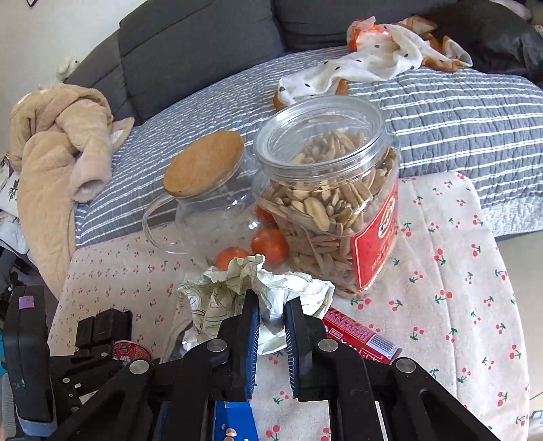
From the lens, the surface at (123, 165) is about 52 cm away.
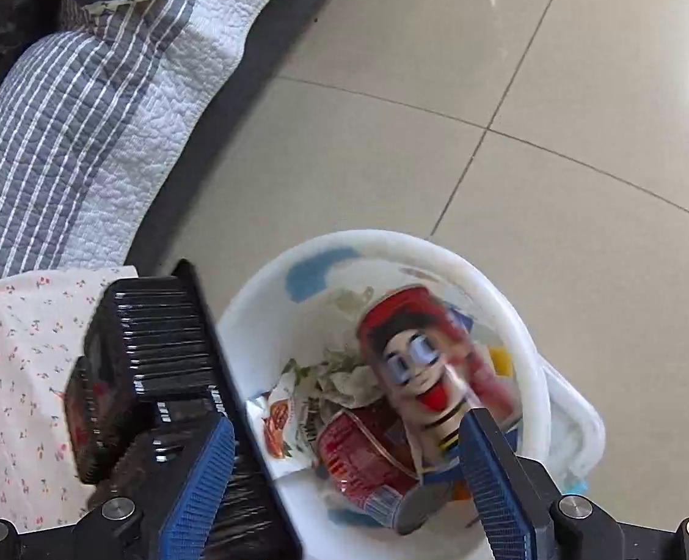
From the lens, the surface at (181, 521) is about 7 cm away.
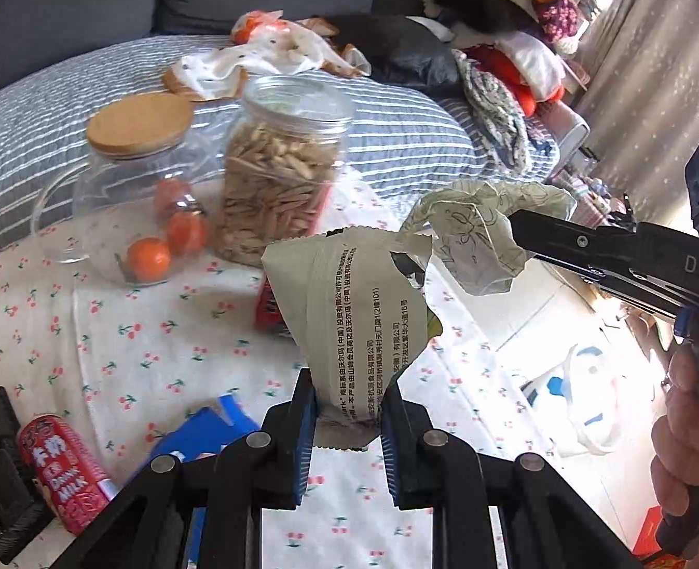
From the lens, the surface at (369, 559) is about 17 cm away.
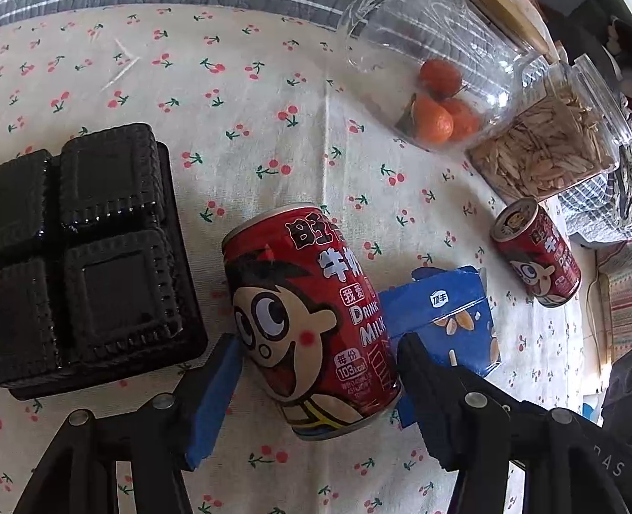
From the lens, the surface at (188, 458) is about 6 cm away.
